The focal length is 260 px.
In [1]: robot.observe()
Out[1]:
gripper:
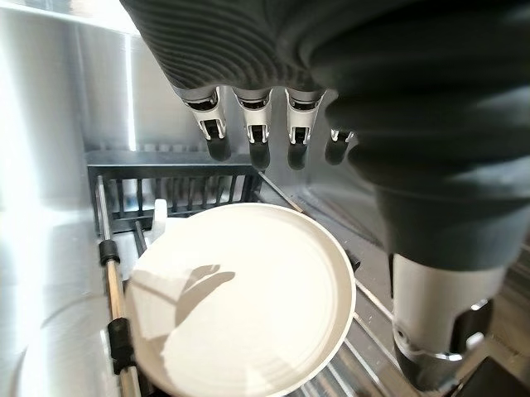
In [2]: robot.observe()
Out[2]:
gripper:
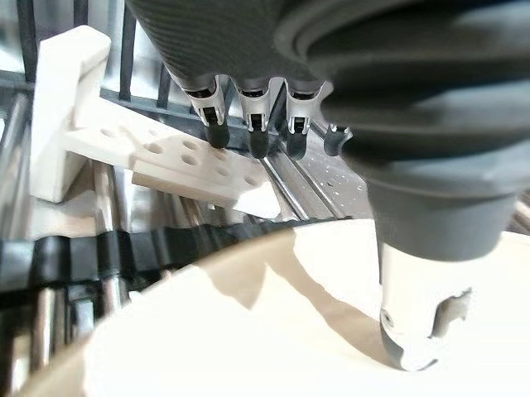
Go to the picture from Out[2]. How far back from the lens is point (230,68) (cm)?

~8.6 centimetres

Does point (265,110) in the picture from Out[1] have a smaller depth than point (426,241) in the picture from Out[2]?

no

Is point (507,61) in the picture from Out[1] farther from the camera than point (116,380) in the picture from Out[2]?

no

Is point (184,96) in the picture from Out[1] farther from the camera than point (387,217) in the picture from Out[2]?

yes

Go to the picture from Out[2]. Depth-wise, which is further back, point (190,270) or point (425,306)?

point (190,270)

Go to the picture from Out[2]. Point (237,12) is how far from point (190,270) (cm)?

~8.0 centimetres

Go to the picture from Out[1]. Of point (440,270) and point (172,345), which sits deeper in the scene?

point (172,345)

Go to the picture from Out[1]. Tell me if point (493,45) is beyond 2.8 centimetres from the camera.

yes

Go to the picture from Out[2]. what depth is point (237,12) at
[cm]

~6.3 centimetres

